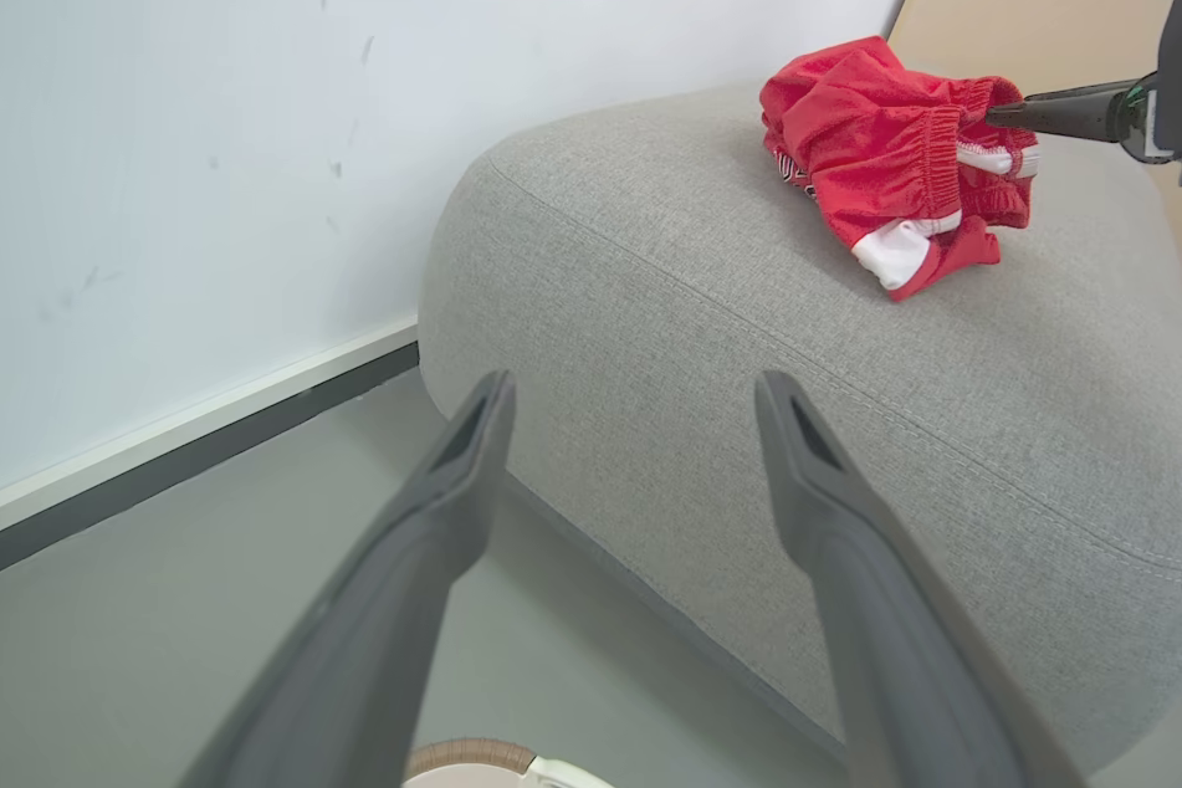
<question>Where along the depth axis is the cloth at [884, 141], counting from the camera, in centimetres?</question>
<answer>35 centimetres</answer>
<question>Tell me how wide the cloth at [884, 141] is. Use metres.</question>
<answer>0.17 metres</answer>
